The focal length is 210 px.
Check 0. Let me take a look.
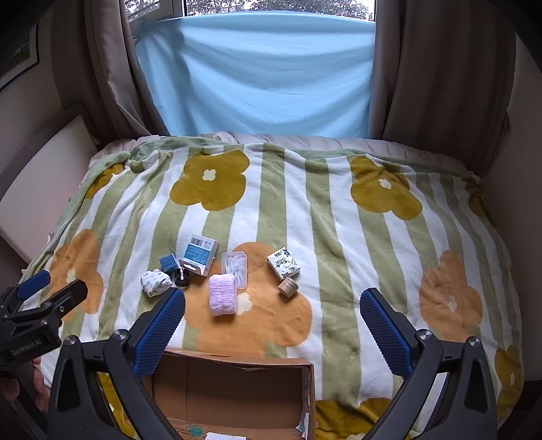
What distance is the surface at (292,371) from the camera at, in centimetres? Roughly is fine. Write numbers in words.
twenty-nine centimetres

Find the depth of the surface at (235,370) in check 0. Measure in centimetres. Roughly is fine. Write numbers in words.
thirty centimetres

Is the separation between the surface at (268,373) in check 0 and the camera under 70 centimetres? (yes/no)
yes

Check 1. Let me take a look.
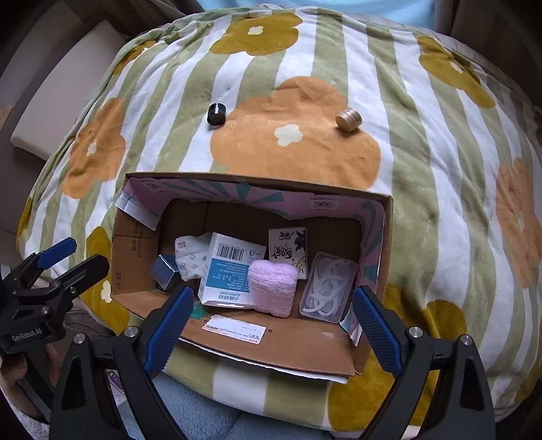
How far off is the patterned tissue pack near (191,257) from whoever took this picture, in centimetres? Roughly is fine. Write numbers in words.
twenty-three centimetres

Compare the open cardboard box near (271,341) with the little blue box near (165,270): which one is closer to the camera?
the open cardboard box

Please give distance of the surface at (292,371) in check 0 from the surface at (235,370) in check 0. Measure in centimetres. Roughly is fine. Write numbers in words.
ten centimetres

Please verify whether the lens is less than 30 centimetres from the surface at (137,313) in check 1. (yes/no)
yes

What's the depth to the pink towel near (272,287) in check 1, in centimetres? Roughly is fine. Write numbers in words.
nineteen centimetres

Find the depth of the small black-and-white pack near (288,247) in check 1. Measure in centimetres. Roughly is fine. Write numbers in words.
twenty-three centimetres

